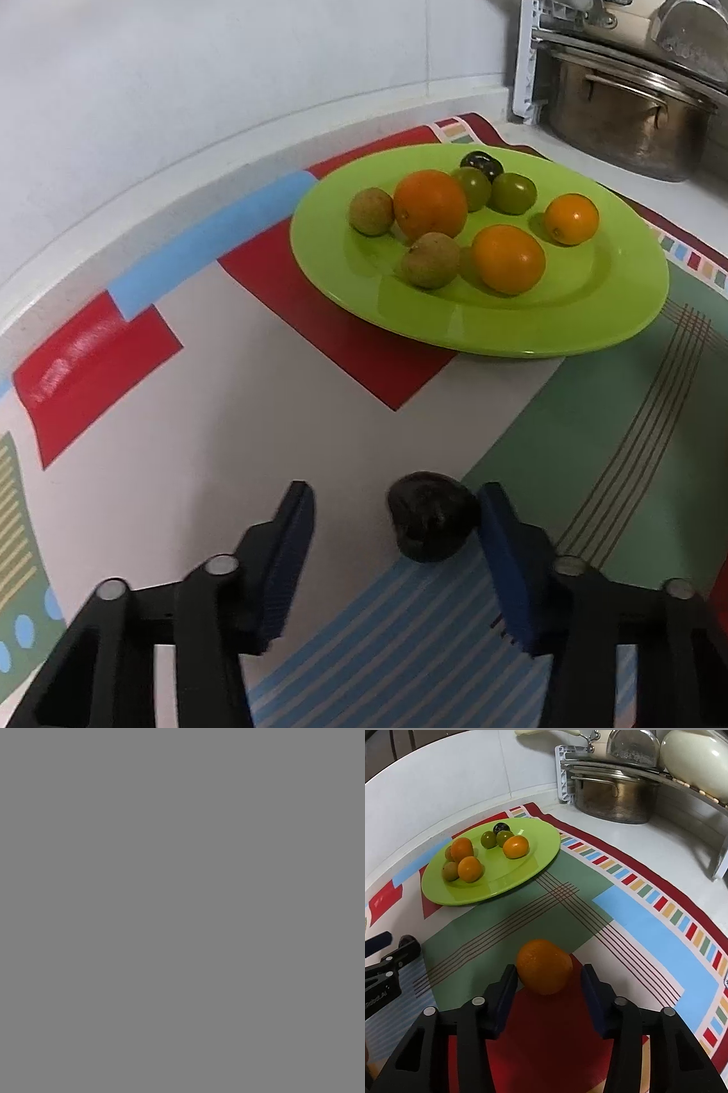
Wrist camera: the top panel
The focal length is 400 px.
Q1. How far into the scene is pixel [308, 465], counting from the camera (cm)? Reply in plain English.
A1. The depth of pixel [308, 465] is 14.3 centimetres.

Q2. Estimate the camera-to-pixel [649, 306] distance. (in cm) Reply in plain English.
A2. From the lens, pixel [649, 306] is about 15.3 centimetres away.

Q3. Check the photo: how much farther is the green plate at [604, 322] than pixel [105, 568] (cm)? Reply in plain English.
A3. Seen from the camera, the green plate at [604, 322] lies further off than pixel [105, 568] by about 3.2 centimetres.

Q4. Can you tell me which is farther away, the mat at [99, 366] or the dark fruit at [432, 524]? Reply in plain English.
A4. Comparing the dark fruit at [432, 524] and the mat at [99, 366], the more distant object is the mat.

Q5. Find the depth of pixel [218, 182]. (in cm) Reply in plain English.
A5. The camera is separated from pixel [218, 182] by 22.7 centimetres.

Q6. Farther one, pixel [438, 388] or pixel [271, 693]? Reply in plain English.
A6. Ranking pixel [438, 388] and pixel [271, 693] by depth, the farther comes out as pixel [438, 388].

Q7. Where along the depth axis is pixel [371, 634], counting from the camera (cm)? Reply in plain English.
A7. The estimated depth of pixel [371, 634] from the camera is 10.3 centimetres.

